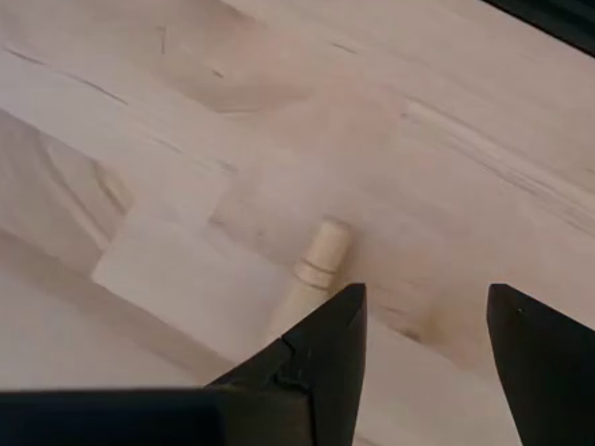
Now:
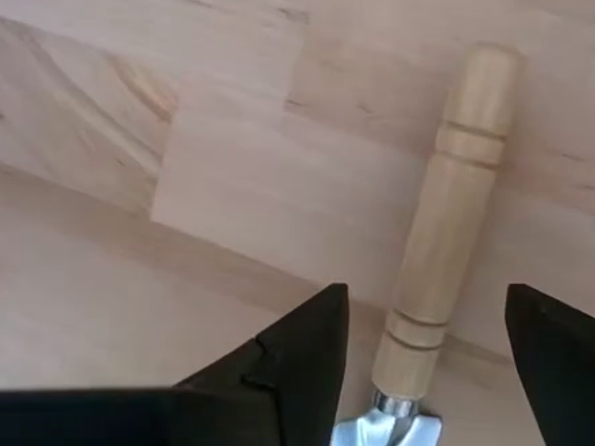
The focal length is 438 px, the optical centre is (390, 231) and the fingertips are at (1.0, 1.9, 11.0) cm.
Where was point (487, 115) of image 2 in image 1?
[324, 259]
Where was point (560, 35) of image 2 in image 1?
[382, 216]
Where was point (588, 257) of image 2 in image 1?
[385, 355]
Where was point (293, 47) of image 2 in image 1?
[222, 187]
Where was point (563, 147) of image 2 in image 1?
[375, 282]
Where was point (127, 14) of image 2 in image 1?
[114, 139]
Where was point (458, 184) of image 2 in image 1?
[299, 297]
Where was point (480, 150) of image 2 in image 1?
[318, 278]
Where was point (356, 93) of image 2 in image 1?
[257, 224]
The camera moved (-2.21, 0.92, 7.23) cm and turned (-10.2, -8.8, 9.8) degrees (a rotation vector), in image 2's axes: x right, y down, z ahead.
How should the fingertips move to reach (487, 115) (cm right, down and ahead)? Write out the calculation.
Match in image 1: (324, 259)
Lens distortion: small
Corrected for the turn = (324, 259) rotated by (10.2, 8.8, -9.8) degrees = (391, 186)
Shift in x = 391 - 487 = -96 px
Pixels from centre = 391 - 390 = 1 px
Depth = (focal length * move right - pixels from centre * move ahead) / shift = (438 * (-2.21) - 1 * 7.23) / (-96) = (-967.98 - 7.23) / (-96) = -975.21 / (-96) = 10.2 cm
Right of the camera = (x - centre x) * depth / focal length = (487 - 390) * 10.2 / 438 = 2.3 cm
Down from the camera = (y - centre y) * depth / focal length = (115 - 231) * 10.2 / 438 = -2.7 cm
Offset = (right, down, depth) - fingertips = (2.3, -2.7, 10.2) - (1.0, 1.9, 11.0) = (1.3, -4.6, -0.8) cm
Would closing now pinch that exact spot? no
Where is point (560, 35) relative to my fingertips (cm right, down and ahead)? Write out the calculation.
Match in image 1: (382, 216)
Lens distortion: small
Corrected for the turn = (382, 216) rotated by (10.2, 8.8, -9.8) degrees = (441, 132)
Shift in x = 441 - 560 = -119 px
Pixels from centre = 441 - 390 = 51 px
Depth = (focal length * move right - pixels from centre * move ahead) / shift = (438 * (-2.21) - 51 * 7.23) / (-119) = (-967.98 - 368.73) / (-119) = -1336.71 / (-119) = 11.2 cm
Right of the camera = (x - centre x) * depth / focal length = (560 - 390) * 11.2 / 438 = 4.3 cm
Down from the camera = (y - centre y) * depth / focal length = (35 - 231) * 11.2 / 438 = -5.0 cm
Offset = (right, down, depth) - fingertips = (4.3, -5.0, 11.2) - (1.0, 1.9, 11.0) = (3.3, -6.9, 0.2) cm
Would closing now pinch that exact spot? no
